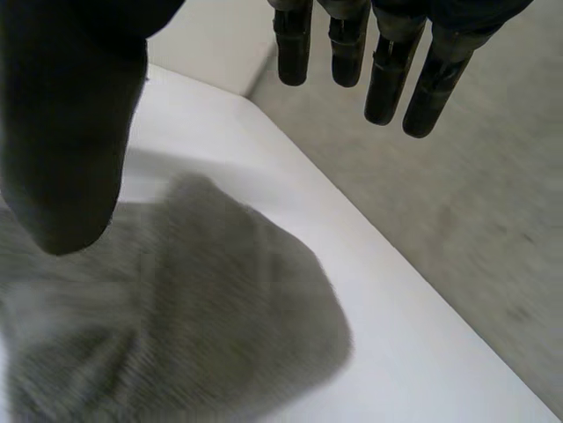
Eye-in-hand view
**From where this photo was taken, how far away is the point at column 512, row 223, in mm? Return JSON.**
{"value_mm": 551}

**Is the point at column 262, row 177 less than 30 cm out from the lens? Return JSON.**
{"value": false}

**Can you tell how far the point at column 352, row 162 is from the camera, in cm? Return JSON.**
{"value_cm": 74.4}

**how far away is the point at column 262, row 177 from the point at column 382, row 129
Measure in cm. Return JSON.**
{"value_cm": 28.4}

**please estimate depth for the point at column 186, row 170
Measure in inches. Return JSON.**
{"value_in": 18.2}

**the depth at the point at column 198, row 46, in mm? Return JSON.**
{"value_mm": 772}

